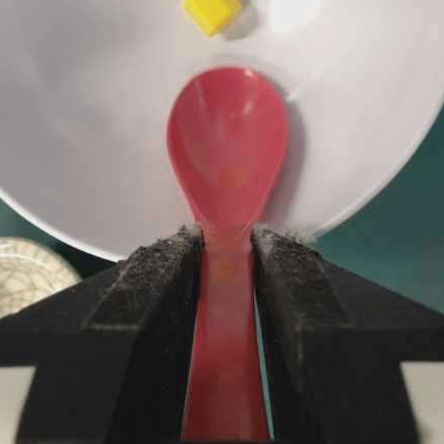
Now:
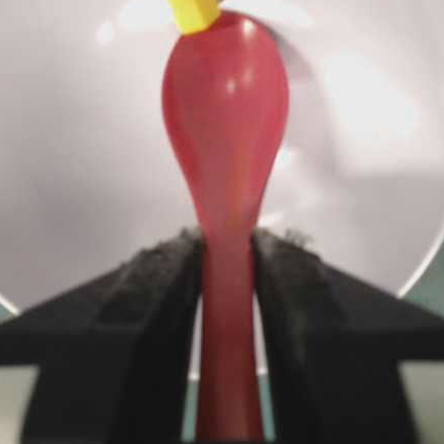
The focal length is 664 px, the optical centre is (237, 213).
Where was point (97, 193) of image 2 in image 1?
[94, 112]
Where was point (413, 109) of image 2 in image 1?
[412, 11]
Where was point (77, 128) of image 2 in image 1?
[85, 46]
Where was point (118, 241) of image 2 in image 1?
[108, 158]
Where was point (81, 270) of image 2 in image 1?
[66, 171]
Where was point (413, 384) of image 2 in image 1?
on the gripper
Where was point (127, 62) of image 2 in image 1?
out of view
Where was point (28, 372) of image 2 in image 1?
on the gripper
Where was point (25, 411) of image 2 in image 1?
on the gripper
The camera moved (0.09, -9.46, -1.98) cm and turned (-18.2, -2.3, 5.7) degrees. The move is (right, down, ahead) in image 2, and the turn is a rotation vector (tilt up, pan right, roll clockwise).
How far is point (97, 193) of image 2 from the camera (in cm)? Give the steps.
Same point in image 1: (94, 112)
Lens distortion: small
Corrected for the turn = (94, 112) rotated by (18.2, 2.3, -5.7) degrees = (87, -105)
Disparity in y = -105 - 193 = -298 px
Pixels from centre = -105 - 213 = -318 px
Depth = (focal length * move down - pixels from centre * move ahead) / disparity = (664 * (-9.46) - (-318) * (-1.98)) / (-298) = (-6281.44 - 629.64) / (-298) = -6911.08 / (-298) = 23.2 cm
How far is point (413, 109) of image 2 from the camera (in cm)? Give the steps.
Same point in image 1: (412, 11)
Lens distortion: small
Corrected for the turn = (412, 11) rotated by (18.2, 2.3, -5.7) degrees = (438, -281)
Disparity in y = -281 - 109 = -390 px
Pixels from centre = -281 - 213 = -494 px
Depth = (focal length * move down - pixels from centre * move ahead) / disparity = (664 * (-9.46) - (-494) * (-1.98)) / (-390) = (-6281.44 - 978.12) / (-390) = -7259.56 / (-390) = 18.6 cm
